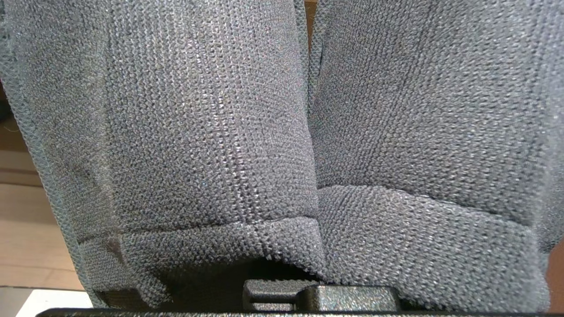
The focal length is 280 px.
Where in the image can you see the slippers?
(282,131)

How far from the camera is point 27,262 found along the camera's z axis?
72.3cm

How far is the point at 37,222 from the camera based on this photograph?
0.807 m

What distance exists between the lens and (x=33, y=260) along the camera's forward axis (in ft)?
2.388
